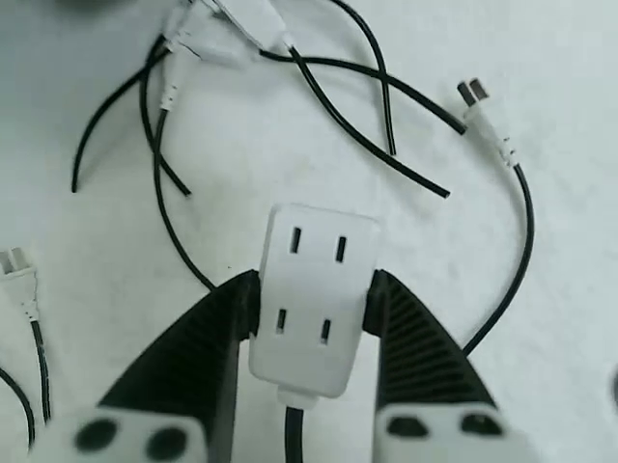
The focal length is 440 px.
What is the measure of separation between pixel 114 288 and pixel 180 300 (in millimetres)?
53

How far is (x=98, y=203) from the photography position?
312 mm

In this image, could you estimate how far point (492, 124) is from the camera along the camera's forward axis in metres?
0.231

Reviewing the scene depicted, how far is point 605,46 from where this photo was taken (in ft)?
0.731

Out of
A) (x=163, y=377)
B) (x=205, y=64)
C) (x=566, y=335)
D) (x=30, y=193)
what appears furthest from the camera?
(x=30, y=193)

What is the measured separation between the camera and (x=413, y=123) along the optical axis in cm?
25.0

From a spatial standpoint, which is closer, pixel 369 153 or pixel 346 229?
pixel 346 229

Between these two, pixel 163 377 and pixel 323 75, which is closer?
pixel 163 377

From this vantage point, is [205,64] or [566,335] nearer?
[566,335]

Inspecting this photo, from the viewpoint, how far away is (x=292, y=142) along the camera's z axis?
26.9cm

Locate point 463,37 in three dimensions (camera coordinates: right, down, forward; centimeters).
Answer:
(8.7, -10.3, 24.0)

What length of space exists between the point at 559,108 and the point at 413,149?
7.6cm

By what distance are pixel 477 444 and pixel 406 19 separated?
233 millimetres

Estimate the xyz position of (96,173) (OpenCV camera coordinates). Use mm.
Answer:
(-147, -38, 310)

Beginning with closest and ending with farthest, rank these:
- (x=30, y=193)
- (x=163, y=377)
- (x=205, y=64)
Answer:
1. (x=163, y=377)
2. (x=205, y=64)
3. (x=30, y=193)

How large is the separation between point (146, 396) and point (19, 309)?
1.057 feet

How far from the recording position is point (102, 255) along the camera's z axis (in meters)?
0.315

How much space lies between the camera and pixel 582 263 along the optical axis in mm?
235

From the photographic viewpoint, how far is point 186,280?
29.8 centimetres

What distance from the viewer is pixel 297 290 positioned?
0.134 metres

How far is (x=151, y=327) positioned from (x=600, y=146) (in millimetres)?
296

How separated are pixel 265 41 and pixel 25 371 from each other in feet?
1.017

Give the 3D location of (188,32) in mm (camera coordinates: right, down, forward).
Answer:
(-70, -118, 267)
